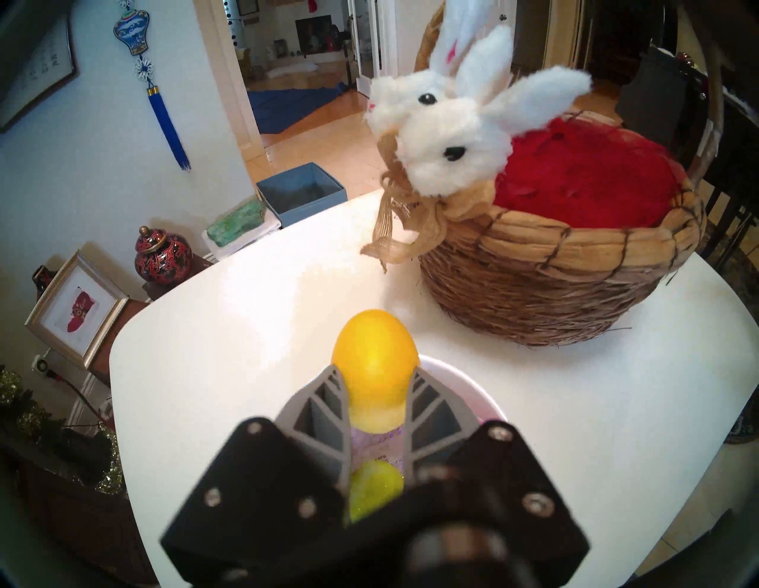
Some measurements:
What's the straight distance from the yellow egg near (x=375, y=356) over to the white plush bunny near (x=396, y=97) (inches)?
5.7 inches
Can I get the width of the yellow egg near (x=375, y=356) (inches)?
1.3 inches
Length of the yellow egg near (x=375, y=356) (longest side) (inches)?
2.0 inches
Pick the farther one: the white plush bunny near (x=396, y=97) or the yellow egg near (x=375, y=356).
the white plush bunny
